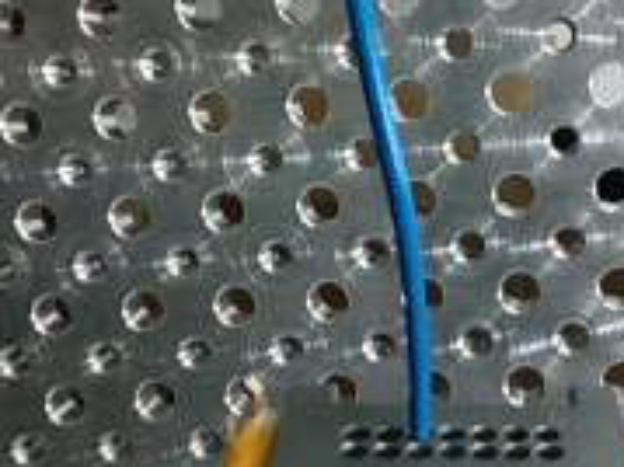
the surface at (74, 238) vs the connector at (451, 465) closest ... connector at (451, 465)
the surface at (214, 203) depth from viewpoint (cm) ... 22
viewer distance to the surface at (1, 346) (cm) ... 24
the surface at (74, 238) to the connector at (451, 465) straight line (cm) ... 13
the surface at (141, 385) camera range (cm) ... 23
